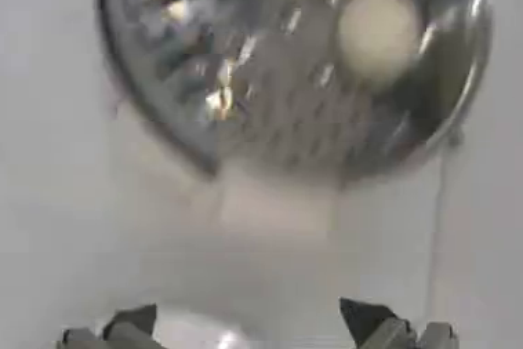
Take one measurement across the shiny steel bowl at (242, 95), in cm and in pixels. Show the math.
Physical size ≈ 27.4 cm
Edge pixels: (112, 64), (485, 64)
Size in pixels = 485 − 112 = 373 px
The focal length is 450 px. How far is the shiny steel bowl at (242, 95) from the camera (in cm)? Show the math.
Depth = focal length × physical size / size in pixels = 450 × 27.4 / 373 = 33.1 cm
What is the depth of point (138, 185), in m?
0.46
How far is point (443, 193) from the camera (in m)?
0.58
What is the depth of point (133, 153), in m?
0.47
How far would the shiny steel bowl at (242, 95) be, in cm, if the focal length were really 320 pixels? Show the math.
Depth = focal length × physical size / size in pixels = 320 × 27.4 / 373 = 23.5 cm
